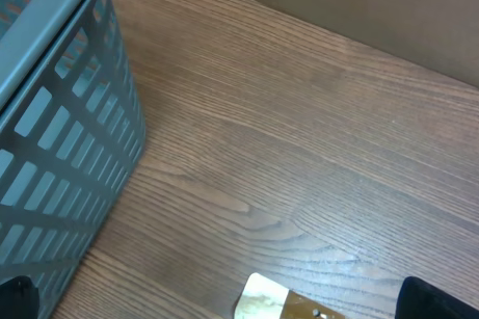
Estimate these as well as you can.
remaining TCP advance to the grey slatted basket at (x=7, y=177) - 8 centimeters.
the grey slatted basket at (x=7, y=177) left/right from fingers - 11 centimeters to the left.
